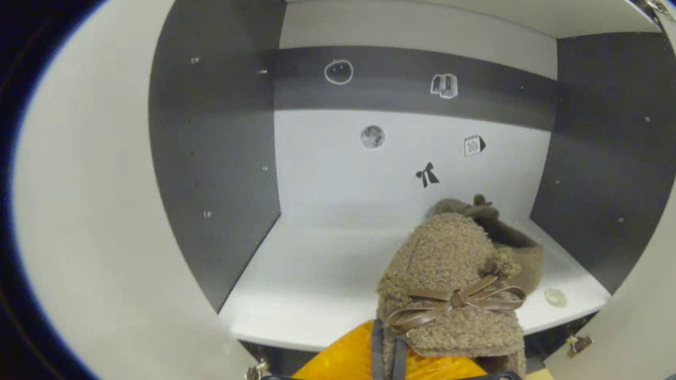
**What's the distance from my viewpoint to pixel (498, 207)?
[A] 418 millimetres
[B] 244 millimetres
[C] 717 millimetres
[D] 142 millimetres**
[A]

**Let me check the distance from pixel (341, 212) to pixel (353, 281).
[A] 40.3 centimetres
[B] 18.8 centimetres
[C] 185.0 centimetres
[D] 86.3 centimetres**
[B]

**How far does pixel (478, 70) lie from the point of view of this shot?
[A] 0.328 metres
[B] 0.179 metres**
[A]

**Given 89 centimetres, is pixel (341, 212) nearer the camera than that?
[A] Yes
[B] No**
[A]

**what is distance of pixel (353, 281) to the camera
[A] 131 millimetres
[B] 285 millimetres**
[B]

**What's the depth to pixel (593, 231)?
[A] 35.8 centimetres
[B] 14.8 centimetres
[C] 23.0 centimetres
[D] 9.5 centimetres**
[C]

